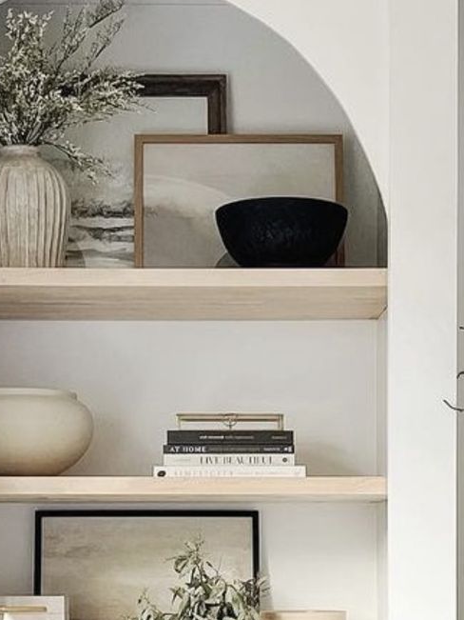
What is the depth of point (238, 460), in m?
3.293
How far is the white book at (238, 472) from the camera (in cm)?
326.8
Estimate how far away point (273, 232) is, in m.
3.328
